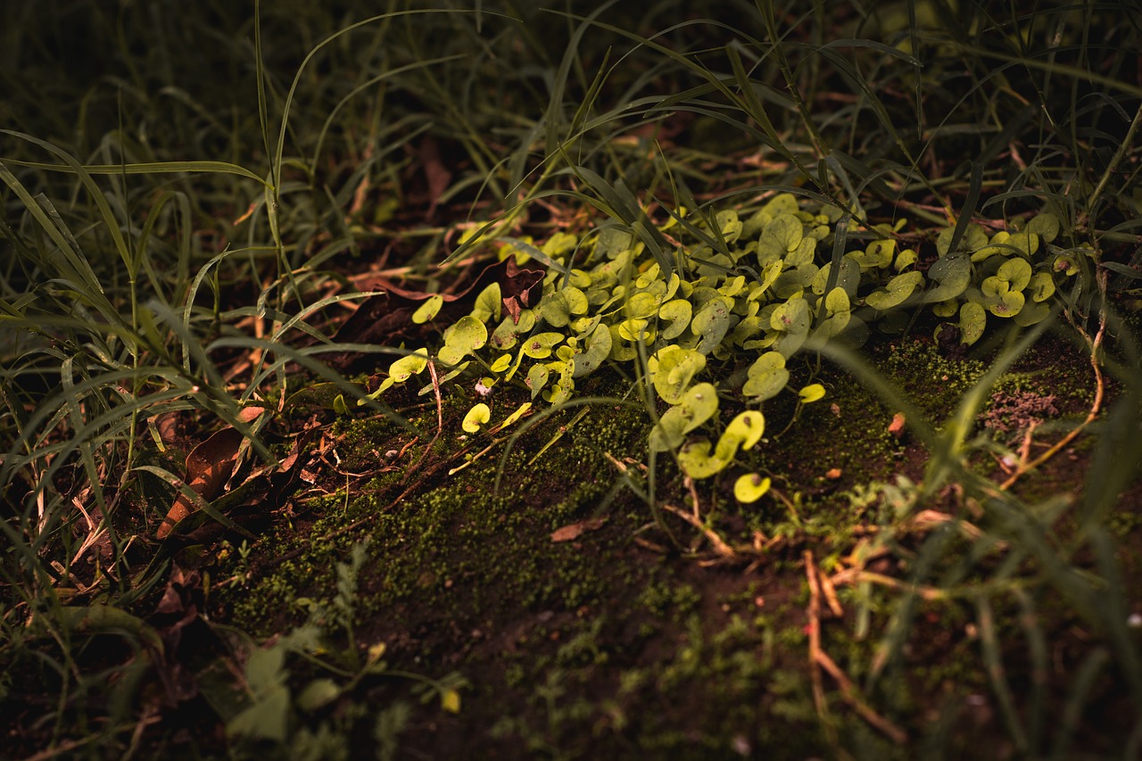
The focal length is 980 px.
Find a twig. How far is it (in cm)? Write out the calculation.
Location: (816, 652)
Endpoints: (807, 550), (839, 756)
Span in the image = √((839 − 807)² + (756 − 550)²) = 208 px
True span ≈ 4.9 cm
Distance = focal length × true span / span in the image = 980 × 4.9 / 208 = 23.1 cm
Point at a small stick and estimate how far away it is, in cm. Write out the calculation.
Location: (831, 664)
Endpoints: (804, 554), (897, 744)
Span in the image = √((897 − 804)² + (744 − 554)²) = 212 px
True span ≈ 5.0 cm
Distance = focal length × true span / span in the image = 980 × 5.0 / 212 = 23.1 cm
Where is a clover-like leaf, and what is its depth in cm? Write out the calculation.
Location: (684, 417)
Endpoints: (652, 448), (716, 389)
Span in the image = √((716 − 652)² + (448 − 389)²) = 87 px
True span ≈ 2.5 cm
Distance = focal length × true span / span in the image = 980 × 2.5 / 87 = 28.2 cm
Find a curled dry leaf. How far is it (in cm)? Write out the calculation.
Location: (208, 468)
Endpoints: (159, 537), (252, 407)
Span in the image = √((252 − 159)² + (537 − 407)²) = 160 px
True span ≈ 5.3 cm
Distance = focal length × true span / span in the image = 980 × 5.3 / 160 = 32.5 cm
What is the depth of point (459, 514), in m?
0.30
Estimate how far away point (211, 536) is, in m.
0.31
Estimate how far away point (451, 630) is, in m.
0.27
